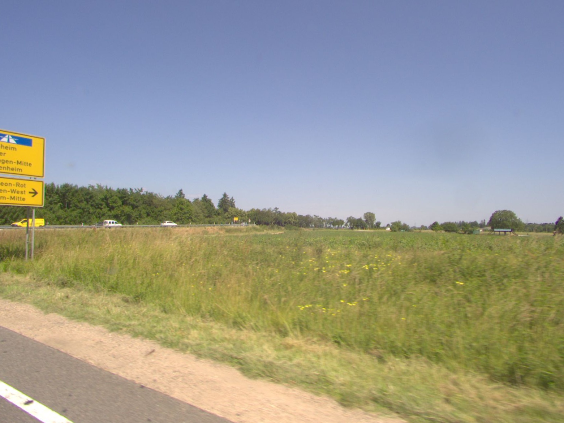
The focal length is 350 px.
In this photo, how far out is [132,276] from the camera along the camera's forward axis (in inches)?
321

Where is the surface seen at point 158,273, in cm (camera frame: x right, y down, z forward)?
(-302, 147, 875)

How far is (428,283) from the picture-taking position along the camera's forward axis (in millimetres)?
7006

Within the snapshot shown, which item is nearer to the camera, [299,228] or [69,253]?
[69,253]

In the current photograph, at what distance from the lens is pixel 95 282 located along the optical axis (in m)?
8.47

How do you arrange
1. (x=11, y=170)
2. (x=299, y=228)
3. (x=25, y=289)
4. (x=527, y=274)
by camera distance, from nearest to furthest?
1. (x=527, y=274)
2. (x=25, y=289)
3. (x=11, y=170)
4. (x=299, y=228)

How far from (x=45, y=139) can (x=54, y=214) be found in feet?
260

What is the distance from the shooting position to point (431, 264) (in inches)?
301

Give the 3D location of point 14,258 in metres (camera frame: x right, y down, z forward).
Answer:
(-8.39, 1.42, 11.34)

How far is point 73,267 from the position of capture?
9314 millimetres

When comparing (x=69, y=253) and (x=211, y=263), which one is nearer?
(x=211, y=263)

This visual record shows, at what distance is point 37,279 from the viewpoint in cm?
980

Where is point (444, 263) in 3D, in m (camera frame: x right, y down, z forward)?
(3.42, 1.05, 7.35)

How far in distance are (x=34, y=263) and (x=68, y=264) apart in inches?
54.2

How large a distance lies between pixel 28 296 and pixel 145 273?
7.40 feet

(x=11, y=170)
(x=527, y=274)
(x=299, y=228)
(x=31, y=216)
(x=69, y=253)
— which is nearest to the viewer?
(x=527, y=274)

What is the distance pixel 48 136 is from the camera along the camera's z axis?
1277 centimetres

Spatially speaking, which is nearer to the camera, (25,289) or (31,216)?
(25,289)

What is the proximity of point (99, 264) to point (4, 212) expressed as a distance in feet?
266

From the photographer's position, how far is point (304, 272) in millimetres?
8242

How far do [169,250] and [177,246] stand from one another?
0.84 feet

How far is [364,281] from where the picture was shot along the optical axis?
728 centimetres

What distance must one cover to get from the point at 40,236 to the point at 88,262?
8.07 metres
